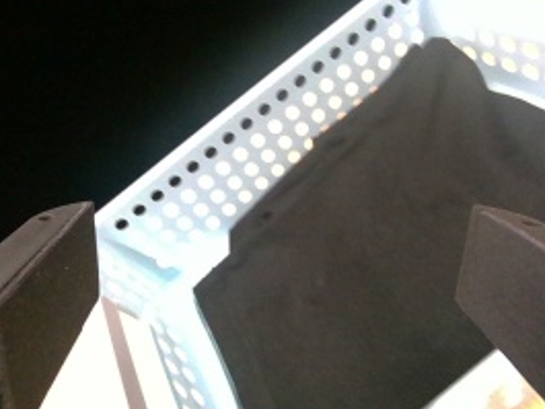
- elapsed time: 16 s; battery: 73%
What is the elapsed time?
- 16 s
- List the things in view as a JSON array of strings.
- ["perforated basket", "dark cloth", "gripper fingers"]
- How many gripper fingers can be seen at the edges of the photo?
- Two gripper fingers can be seen.
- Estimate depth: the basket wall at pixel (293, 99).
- Looking through the camera, the basket wall at pixel (293, 99) is about 302 millimeters away.
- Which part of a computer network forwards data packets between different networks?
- A router
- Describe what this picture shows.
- A gripper's two dark fingers are over a pale blue basket full of holes, with a dark cloth lying in it.
